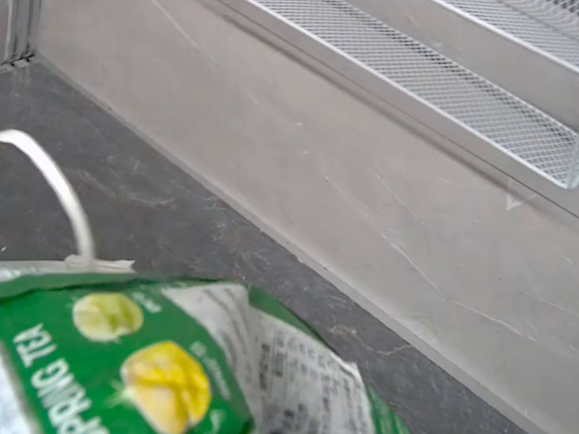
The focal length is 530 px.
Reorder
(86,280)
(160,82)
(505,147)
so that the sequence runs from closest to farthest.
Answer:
1. (86,280)
2. (505,147)
3. (160,82)

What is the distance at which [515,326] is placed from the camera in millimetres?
643

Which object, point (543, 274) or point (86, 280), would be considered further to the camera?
point (543, 274)

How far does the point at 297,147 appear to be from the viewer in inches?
27.18

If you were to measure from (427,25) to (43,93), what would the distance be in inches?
22.01

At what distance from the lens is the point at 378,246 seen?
0.690 metres

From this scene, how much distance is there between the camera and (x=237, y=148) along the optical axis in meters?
0.736

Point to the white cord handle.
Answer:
(59, 185)

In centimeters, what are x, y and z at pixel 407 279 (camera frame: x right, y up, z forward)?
(14.5, -6.9, 68.8)

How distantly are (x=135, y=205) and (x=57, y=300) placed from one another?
1.997ft

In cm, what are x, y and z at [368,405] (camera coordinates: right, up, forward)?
(1.5, -3.4, 11.2)

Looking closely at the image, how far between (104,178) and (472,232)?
458mm

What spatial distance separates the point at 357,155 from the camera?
0.653 m

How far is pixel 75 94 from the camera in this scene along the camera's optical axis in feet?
2.590

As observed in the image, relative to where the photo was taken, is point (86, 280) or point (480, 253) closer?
point (86, 280)

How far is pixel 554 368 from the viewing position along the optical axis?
0.640 metres

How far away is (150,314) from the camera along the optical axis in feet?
0.283

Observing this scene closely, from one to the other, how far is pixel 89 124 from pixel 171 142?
12.1 cm
